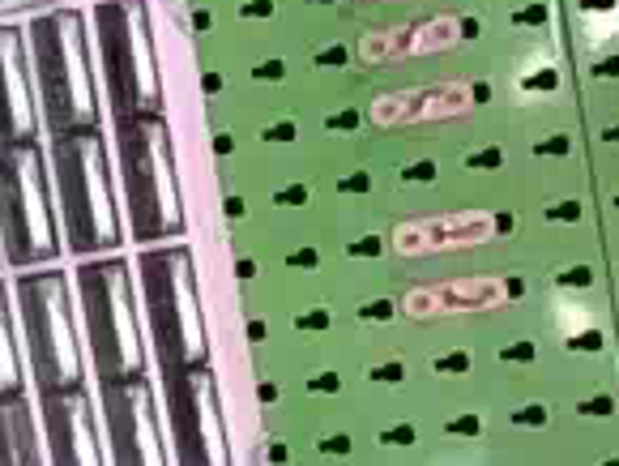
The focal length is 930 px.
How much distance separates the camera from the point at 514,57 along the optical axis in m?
0.727

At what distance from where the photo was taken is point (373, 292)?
0.730 meters

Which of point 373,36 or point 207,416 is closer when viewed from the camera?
point 207,416

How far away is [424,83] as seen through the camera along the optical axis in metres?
0.728

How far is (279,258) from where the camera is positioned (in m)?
0.733

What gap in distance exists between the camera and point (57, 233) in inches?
22.89

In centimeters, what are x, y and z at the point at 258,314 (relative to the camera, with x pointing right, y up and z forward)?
(-4.2, -6.5, 73.3)

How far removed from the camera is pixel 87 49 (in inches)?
22.79

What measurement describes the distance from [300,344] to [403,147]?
172 millimetres

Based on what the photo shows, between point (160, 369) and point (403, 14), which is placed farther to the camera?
point (403, 14)

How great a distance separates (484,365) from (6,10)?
1.425 ft

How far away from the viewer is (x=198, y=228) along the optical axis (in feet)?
1.953

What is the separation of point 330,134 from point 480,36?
5.22 inches

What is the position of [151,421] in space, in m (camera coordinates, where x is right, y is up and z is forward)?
(-0.102, -0.122, 0.583)

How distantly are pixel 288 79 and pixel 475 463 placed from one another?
0.332 metres

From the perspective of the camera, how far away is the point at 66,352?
584 mm
